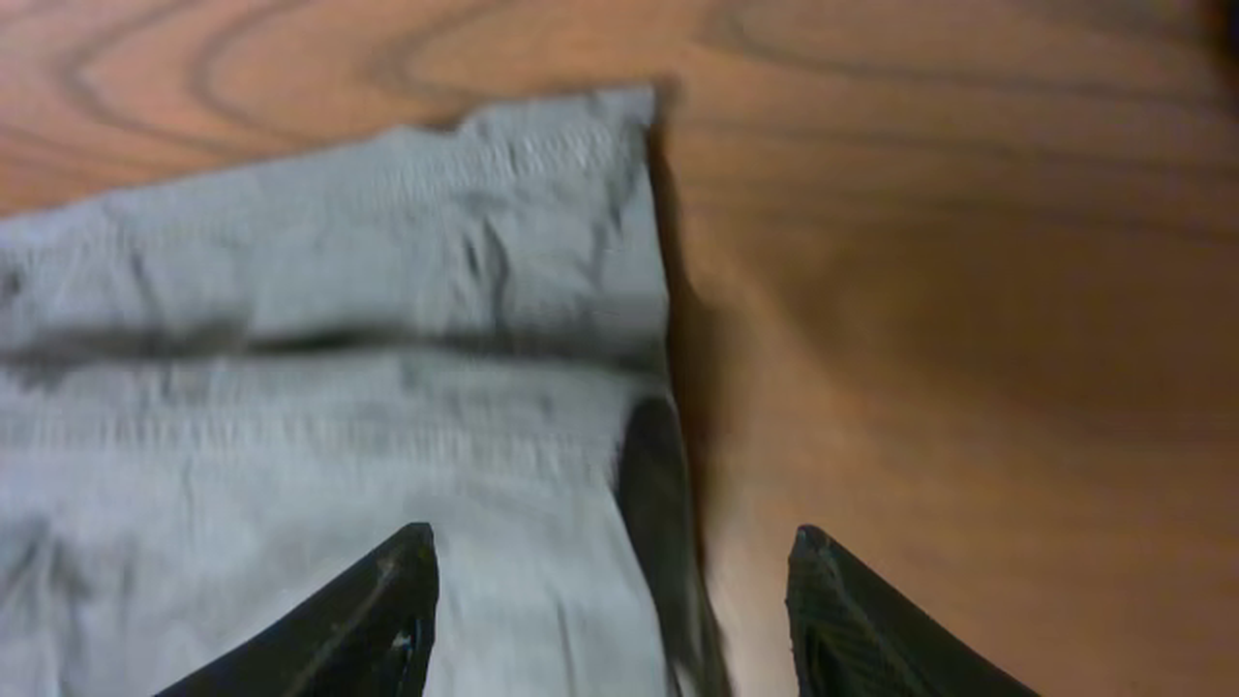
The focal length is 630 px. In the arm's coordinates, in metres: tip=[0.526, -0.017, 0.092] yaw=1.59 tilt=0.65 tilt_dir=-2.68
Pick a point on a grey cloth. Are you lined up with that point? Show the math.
Grey cloth: at (221, 454)
Where the gripper would land if it went straight down: (717, 509)
Error right in the picture ≈ -0.177 m
Error up in the picture ≈ 0.015 m
Picture right, in the arm's axes = (cos(yaw), sin(yaw)) = (cos(1.59), sin(1.59)) = (-0.019, 1.000)
Picture up, in the arm's axes = (-sin(yaw), cos(yaw)) = (-1.000, -0.019)
Move = error right × picture right + error up × picture up = -0.177 × (-0.019, 1.000) + 0.015 × (-1.000, -0.019) = (-0.012, -0.177) m
Target = tip + move = (0.526, -0.017) + (-0.012, -0.177) = (0.514, -0.194) m
Length of the move = √((-0.012)² + (-0.177)²) = 0.177 m
Lined up (within 0.02 m)? 0.177 ≥ 0.02, so no
